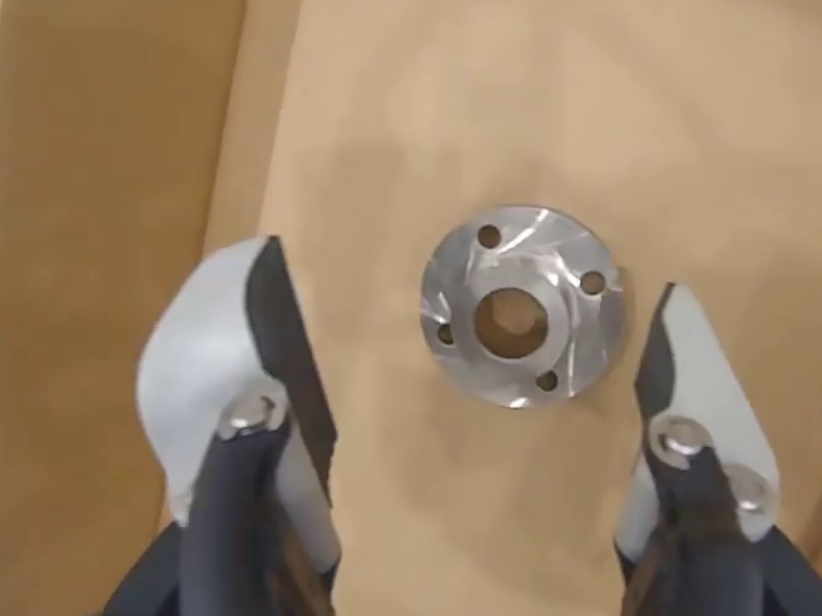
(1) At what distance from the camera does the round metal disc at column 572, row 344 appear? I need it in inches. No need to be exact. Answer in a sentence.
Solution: From the viewpoint of this photo, the round metal disc at column 572, row 344 is 6 inches away.
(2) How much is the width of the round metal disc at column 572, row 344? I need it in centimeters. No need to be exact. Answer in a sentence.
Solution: Width-wise, the round metal disc at column 572, row 344 comes in at 5 centimeters.
